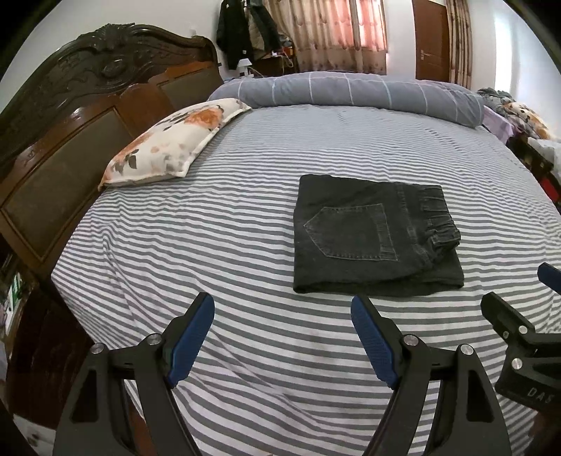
(1) Estimate the camera's range to the grey-and-white striped bed at (210, 246). Give it in meters. Answer in a sentence.
Solution: The depth of the grey-and-white striped bed at (210, 246) is 0.367 m.
(2) Looking at this photo, what's the depth of the floral pillow? Give it in meters. Answer in a sentence.
Solution: Looking through the camera, the floral pillow is about 0.525 m away.
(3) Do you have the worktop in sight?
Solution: No
